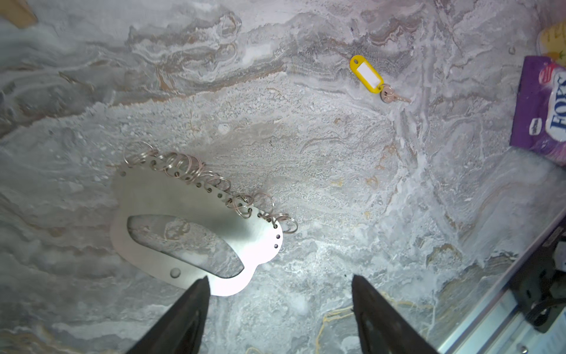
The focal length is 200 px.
Own-frame vertical TCP shift toward the yellow tag at pixel (370,78):
up
remaining stroke from the fingertips to the yellow tag at pixel (370,78) (cm):
18.7
the yellow tag at pixel (370,78) left/right of gripper:
right
